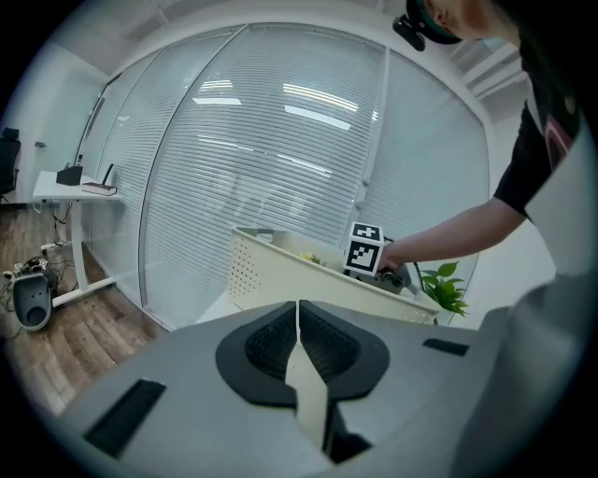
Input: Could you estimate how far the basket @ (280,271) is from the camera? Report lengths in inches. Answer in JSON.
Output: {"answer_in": 7.5}
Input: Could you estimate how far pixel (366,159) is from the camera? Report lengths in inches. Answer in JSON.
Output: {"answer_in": 20.6}
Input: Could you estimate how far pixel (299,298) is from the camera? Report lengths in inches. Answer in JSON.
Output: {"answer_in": 7.2}
